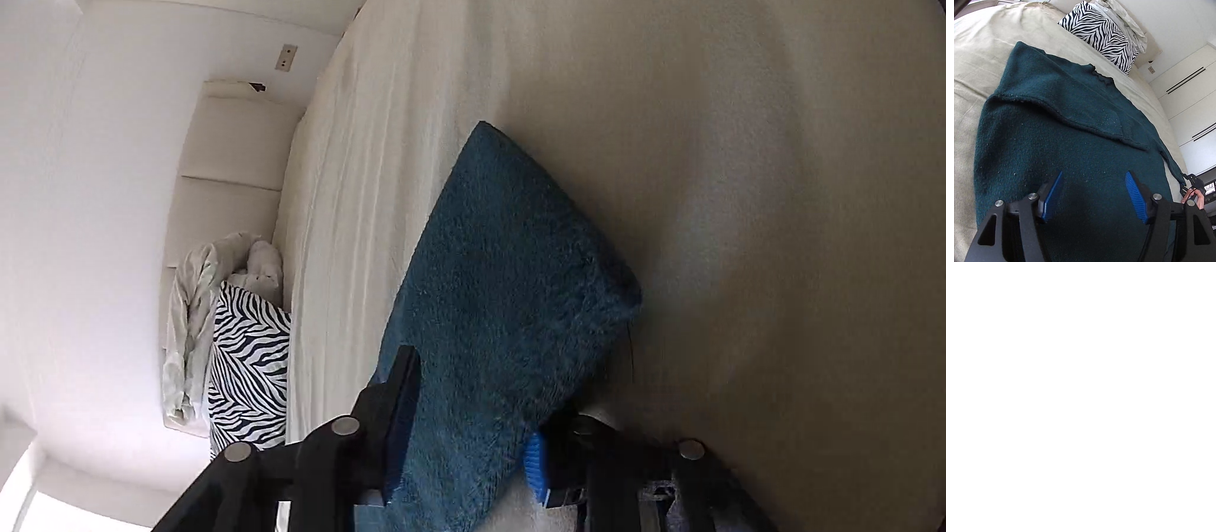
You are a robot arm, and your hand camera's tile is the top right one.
(1) 80 millimeters — is the dark teal knit sweater at pixel [1061, 129] closer than that to the camera? (yes/no)
Solution: No.
(2) At what distance from the camera does the point at [1140, 144] appear? (Unit: millimeters)
Solution: 318 millimeters.
(3) How far away does the zebra-striped pillow at pixel [1104, 34] sit from the point where this was shot? (Unit: millimeters)
Solution: 607 millimeters.
(4) hey which is further back, the point at [1200, 146] or the point at [1118, 242]
Solution: The point at [1200, 146].
